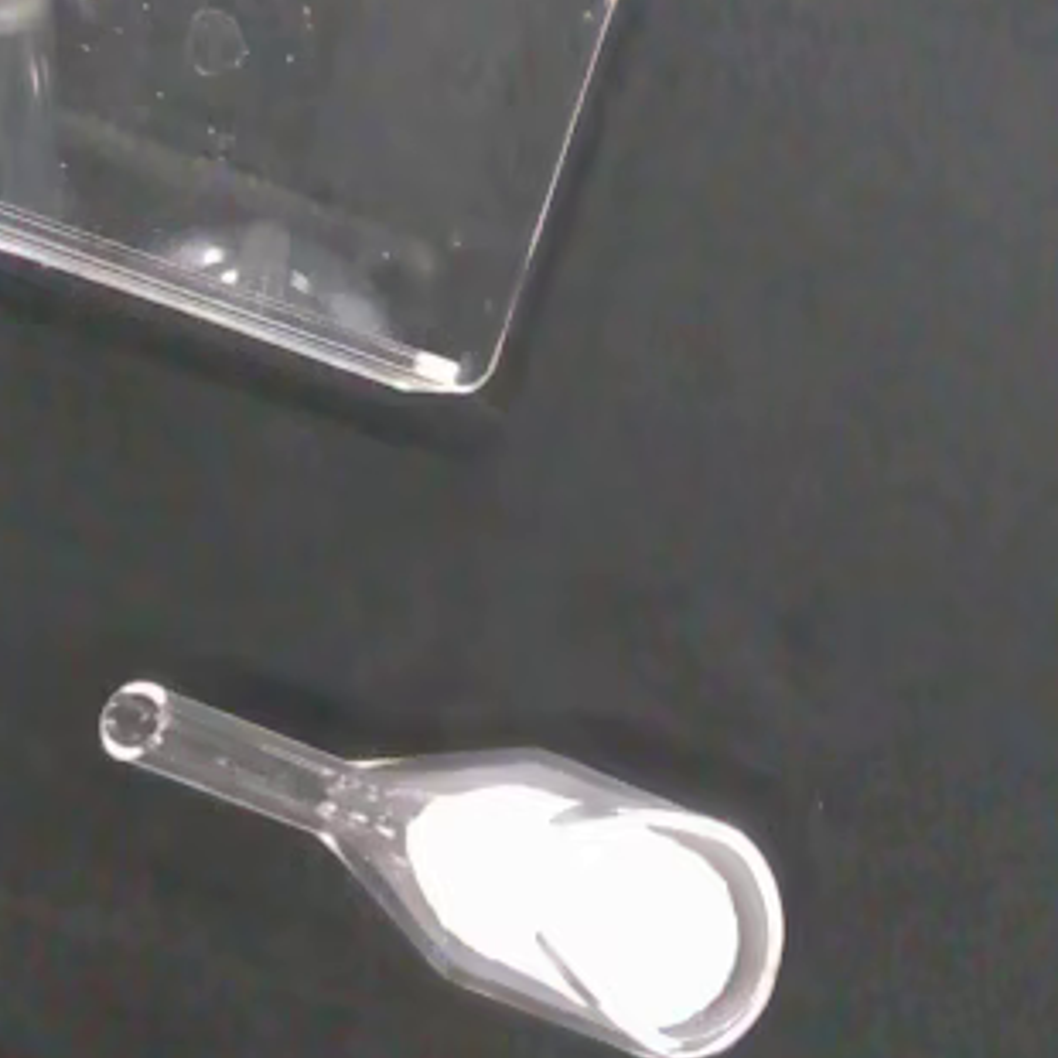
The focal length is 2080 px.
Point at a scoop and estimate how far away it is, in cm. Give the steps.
Pixel: (551, 912)
Endpoints: (105, 709), (776, 978)
Size in the image = √((776 − 105)² + (978 − 709)²) = 723 px
Actual size ≈ 11.1 cm
Distance = focal length × actual size ÷ size in the image = 2080 × 11.1 ÷ 723 = 31.9 cm
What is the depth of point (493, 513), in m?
0.341
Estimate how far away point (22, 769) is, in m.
0.312
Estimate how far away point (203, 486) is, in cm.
33.1
